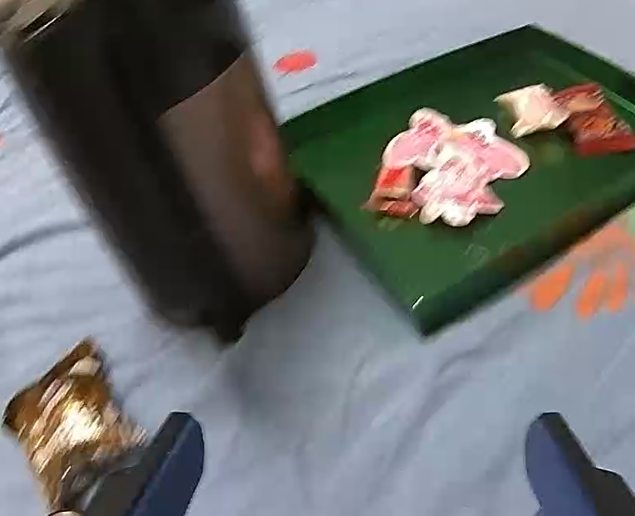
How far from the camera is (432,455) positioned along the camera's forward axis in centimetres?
23.6

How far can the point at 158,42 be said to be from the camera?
203mm

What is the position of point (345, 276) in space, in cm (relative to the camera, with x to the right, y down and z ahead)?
(1.8, 1.2, 33.2)

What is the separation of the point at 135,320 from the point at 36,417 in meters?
0.098

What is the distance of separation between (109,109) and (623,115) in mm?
413

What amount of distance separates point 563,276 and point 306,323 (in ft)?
0.524

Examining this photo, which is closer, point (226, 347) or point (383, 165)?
point (226, 347)

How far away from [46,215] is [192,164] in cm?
26.9

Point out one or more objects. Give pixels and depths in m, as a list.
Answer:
- green tray [532,257]: 0.287 m
- black kettle [158,124]: 0.225 m
- brown packet [71,419]: 0.268 m
- white packet [528,109]: 0.376 m
- dark red packet [598,122]: 0.366 m

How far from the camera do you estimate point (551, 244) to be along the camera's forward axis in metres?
0.289

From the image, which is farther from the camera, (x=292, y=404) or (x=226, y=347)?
(x=226, y=347)

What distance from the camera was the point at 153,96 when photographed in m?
0.216

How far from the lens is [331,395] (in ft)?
0.893

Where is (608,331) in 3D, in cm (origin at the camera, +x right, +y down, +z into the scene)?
(16.4, 4.0, 25.4)

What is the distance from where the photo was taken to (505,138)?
0.388 meters

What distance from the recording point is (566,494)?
0.082 metres

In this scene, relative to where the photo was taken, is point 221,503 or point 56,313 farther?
point 56,313

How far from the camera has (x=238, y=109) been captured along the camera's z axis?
257mm
